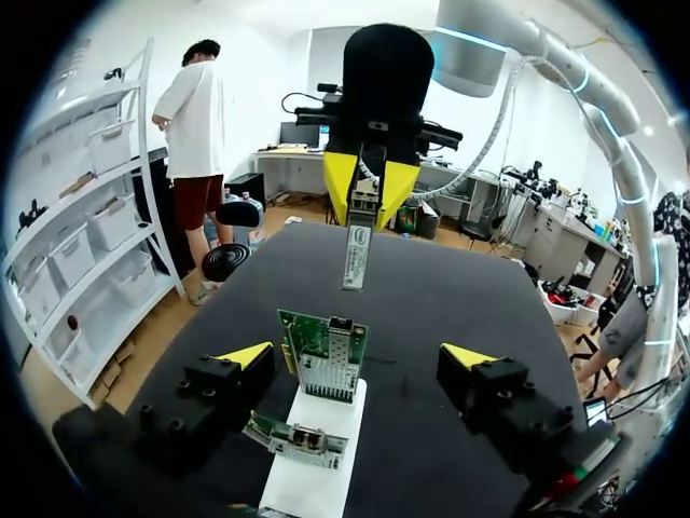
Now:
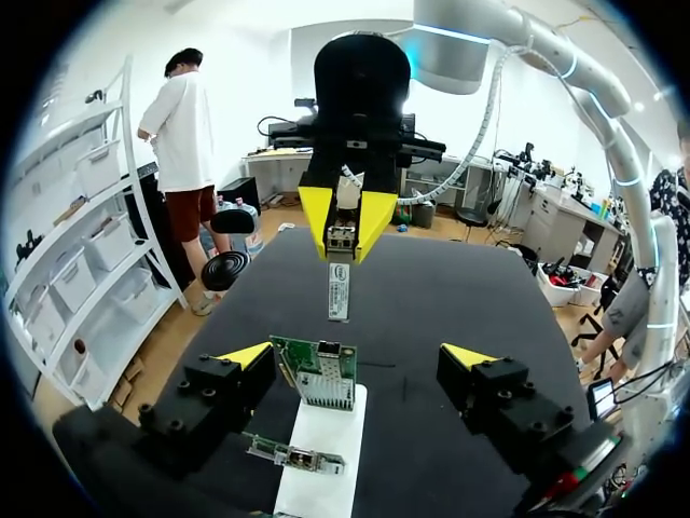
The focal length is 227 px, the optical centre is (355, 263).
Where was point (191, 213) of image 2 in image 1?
[198, 200]
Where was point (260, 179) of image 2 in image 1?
[268, 176]
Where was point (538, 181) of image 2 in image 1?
[544, 200]
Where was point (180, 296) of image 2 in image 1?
[178, 283]
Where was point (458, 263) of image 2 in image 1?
[463, 269]
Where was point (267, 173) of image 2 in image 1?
[276, 171]
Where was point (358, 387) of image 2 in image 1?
[359, 381]
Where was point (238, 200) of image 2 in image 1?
[245, 194]
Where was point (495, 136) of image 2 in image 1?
[504, 152]
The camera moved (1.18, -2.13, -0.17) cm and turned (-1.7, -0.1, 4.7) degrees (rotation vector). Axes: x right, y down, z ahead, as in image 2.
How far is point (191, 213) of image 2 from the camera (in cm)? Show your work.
Match in image 1: (198, 200)
Lens distortion: too large to triangulate
Estimated depth ≈ 97.1 cm
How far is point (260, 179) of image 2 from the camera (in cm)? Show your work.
Match in image 1: (268, 176)
Lens distortion: too large to triangulate
Estimated depth ≈ 272.3 cm
